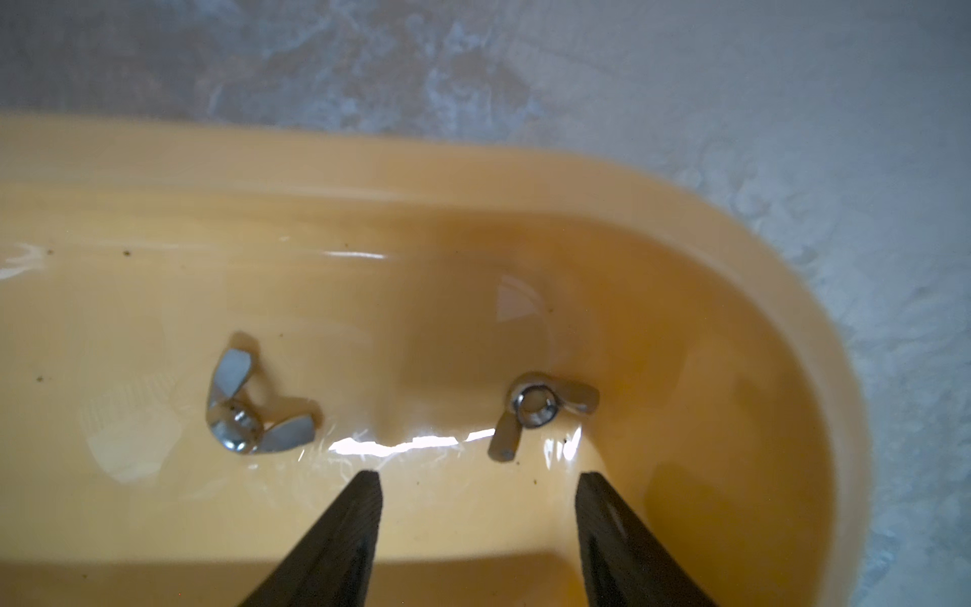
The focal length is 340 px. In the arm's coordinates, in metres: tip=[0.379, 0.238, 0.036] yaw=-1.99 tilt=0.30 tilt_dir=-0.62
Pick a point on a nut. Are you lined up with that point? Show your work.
Nut: pixel (541, 410)
Where the gripper would land: (478, 453)
Gap right in the image ~ 0.019 m
Gap up in the image ~ 0.016 m
Image right, in the arm's axes = (cos(yaw), sin(yaw)) = (cos(-1.99), sin(-1.99)) = (-0.407, -0.913)
Image up, in the arm's axes = (-sin(yaw), cos(yaw)) = (0.913, -0.407)
Move = gap right * image right + gap up * image up = 0.019 * (-0.407, -0.913) + 0.016 * (0.913, -0.407) = (0.007, -0.024) m
New position = tip + move = (0.379, 0.238) + (0.007, -0.024) = (0.386, 0.214) m
Length of the move = sqrt(0.007**2 + (-0.024)**2) = 0.025 m
Lined up (within 0.02 m)? 0.025 >= 0.02, so no
